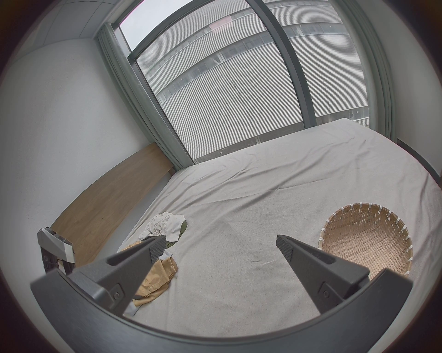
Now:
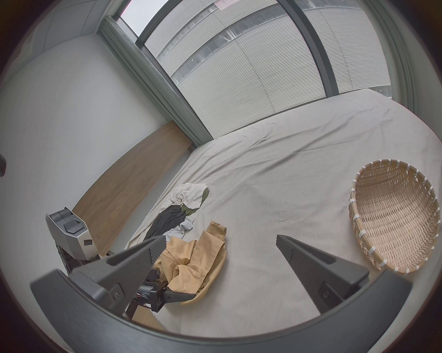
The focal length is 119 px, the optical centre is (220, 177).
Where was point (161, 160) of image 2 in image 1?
[140, 184]
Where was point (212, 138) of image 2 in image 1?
[193, 162]
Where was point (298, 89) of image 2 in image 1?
[278, 119]
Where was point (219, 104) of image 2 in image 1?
[202, 130]
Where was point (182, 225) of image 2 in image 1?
[160, 259]
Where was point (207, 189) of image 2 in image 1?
[185, 221]
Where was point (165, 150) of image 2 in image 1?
[145, 173]
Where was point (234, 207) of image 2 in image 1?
[211, 245]
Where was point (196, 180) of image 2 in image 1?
[174, 210]
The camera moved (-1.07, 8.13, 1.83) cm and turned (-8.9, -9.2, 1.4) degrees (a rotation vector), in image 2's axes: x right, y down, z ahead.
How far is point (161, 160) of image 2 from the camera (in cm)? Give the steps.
In image 1: (140, 184)
Lens distortion: too large to triangulate
Estimated depth: about 113.8 cm
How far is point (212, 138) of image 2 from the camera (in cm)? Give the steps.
In image 1: (193, 162)
Lens distortion: small
With the camera's turn undone = (193, 162) rotated by (8.9, 9.2, -1.4) degrees = (211, 144)
Shift in y = 144 - 138 = 6 px, too small to triangulate
Estimated depth: about 144.0 cm
